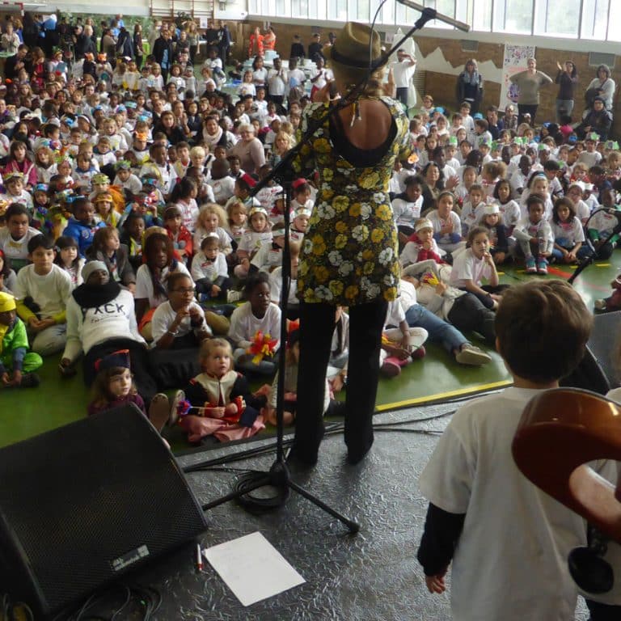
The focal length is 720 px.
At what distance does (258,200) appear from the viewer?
7117 millimetres

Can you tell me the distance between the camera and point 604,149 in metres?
9.18

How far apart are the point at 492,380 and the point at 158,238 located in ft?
7.49

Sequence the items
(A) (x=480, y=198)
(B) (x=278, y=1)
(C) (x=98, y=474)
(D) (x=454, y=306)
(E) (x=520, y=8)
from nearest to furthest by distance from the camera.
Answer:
(C) (x=98, y=474) → (D) (x=454, y=306) → (A) (x=480, y=198) → (E) (x=520, y=8) → (B) (x=278, y=1)

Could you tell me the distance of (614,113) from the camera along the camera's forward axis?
12.7 m

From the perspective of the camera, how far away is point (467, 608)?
1580mm

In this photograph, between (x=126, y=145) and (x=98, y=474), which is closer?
(x=98, y=474)

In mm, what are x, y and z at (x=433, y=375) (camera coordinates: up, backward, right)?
(-385, -4246, 724)

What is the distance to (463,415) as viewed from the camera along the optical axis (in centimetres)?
145

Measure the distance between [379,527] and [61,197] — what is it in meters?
4.80

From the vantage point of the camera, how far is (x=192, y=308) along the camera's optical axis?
4.30 m

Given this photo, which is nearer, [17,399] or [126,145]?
[17,399]

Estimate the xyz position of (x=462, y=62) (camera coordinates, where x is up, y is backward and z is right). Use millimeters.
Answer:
(5596, -16219, 3423)

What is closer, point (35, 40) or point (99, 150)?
point (99, 150)

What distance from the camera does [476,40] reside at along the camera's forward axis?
15648 millimetres

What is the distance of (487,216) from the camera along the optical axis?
655 centimetres

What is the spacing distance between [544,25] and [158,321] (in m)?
13.0

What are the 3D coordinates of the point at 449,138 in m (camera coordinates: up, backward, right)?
(2.23, -9.33, 1.80)

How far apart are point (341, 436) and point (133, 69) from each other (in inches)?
496

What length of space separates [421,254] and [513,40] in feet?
36.1

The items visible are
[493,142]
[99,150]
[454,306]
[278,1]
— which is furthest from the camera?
[278,1]

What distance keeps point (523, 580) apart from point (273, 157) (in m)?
7.26

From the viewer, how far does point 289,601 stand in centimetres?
224
